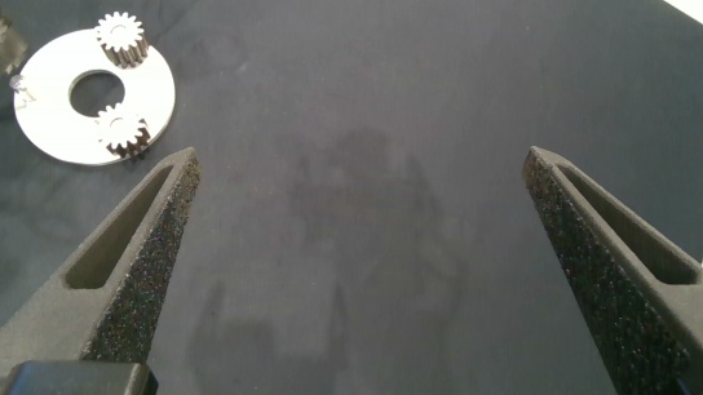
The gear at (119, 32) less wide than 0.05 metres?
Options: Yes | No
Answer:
Yes
